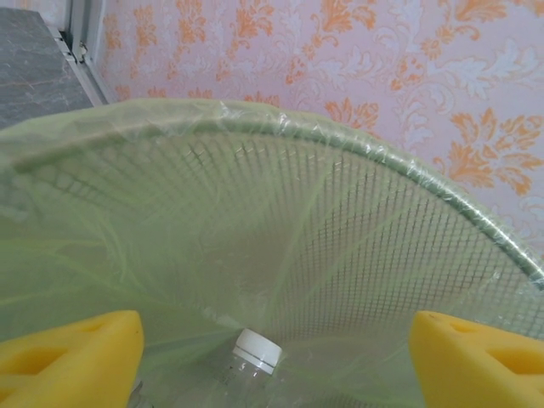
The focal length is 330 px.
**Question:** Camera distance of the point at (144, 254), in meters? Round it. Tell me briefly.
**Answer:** Around 0.11 m.

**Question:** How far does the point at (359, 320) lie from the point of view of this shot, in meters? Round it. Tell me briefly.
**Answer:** About 0.19 m from the camera.

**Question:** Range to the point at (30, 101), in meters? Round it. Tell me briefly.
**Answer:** Depth: 0.38 m.

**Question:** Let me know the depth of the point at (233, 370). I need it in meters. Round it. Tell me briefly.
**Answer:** Around 0.23 m.

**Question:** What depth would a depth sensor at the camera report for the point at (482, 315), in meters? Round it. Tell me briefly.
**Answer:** It's roughly 0.15 m from the lens.

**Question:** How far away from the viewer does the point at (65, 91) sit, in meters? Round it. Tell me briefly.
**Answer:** Looks like 0.41 m.

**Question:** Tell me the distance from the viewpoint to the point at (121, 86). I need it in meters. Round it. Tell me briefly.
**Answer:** Roughly 0.48 m.

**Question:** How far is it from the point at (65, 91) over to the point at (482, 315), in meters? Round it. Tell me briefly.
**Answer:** 0.48 m

